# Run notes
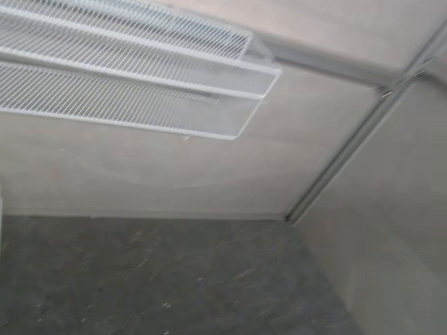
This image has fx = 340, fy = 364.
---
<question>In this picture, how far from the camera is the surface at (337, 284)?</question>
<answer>97.5 centimeters</answer>
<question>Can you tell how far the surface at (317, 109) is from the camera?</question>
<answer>86.8 centimeters</answer>
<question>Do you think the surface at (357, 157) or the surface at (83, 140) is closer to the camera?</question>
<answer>the surface at (83, 140)</answer>
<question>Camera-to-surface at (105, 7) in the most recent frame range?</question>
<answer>49.5 centimeters</answer>
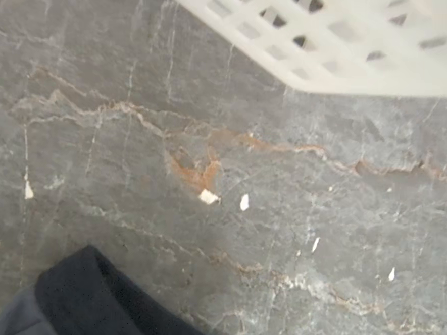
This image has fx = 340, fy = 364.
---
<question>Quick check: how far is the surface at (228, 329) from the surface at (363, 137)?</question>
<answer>9.0 centimeters</answer>
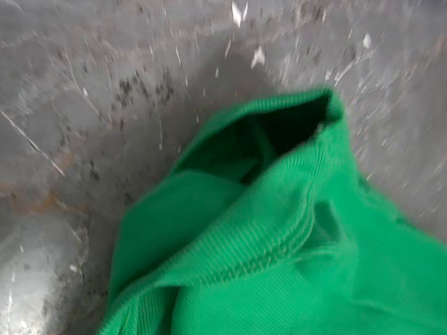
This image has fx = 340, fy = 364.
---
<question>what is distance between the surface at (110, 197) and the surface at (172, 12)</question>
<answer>8.3 centimeters</answer>
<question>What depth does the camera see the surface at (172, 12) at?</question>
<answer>15.8 centimeters</answer>
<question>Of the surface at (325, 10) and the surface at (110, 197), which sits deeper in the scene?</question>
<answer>the surface at (325, 10)</answer>
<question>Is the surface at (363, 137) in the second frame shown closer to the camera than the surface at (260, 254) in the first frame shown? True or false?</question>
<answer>true</answer>
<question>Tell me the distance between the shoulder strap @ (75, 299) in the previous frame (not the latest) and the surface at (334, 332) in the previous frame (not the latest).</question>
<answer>9.9 centimeters</answer>
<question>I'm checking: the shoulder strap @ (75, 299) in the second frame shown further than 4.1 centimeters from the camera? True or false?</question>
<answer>true</answer>
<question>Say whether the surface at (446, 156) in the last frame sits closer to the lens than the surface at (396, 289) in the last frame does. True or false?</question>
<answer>false</answer>
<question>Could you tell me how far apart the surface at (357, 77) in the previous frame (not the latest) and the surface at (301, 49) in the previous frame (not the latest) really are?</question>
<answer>1.8 centimeters</answer>
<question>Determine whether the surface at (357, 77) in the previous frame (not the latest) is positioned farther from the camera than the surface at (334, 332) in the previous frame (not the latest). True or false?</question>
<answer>false</answer>
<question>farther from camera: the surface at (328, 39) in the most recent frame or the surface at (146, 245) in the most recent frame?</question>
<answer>the surface at (328, 39) in the most recent frame</answer>
